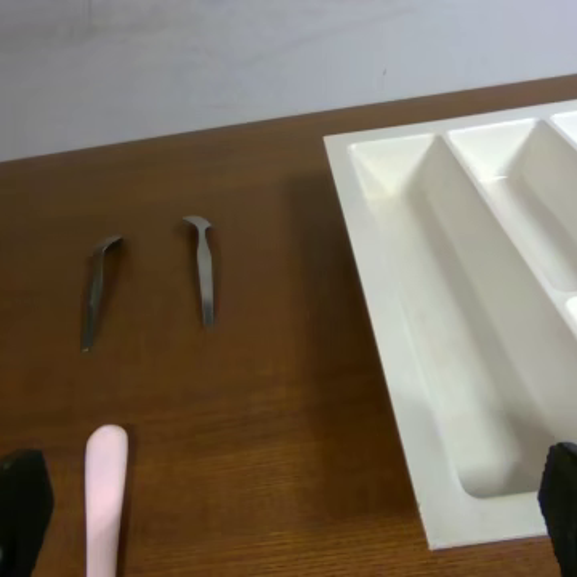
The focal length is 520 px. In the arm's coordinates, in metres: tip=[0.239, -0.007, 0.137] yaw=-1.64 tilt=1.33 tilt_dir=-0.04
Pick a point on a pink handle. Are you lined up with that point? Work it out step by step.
Pink handle: pixel (108, 441)
Spot straight below the gripper: below the image
Error right in the image: about -0.118 m
Error up in the image: about 0.107 m
Image right, in the arm's axes = (cos(yaw), sin(yaw)) = (cos(-1.64), sin(-1.64)) = (-0.069, -0.998)
Image up, in the arm's axes = (-sin(yaw), cos(yaw)) = (0.998, -0.069)
Move = error right * image right + error up * image up = -0.118 * (-0.069, -0.998) + 0.107 * (0.998, -0.069) = (0.115, 0.110) m
Goal = tip + move = (0.239, -0.007) + (0.115, 0.110) = (0.354, 0.103) m
Distance to move = sqrt(0.115^2 + 0.110^2) = 0.159 m
Lined up (within 0.02 m)? 0.159 >= 0.02, so no
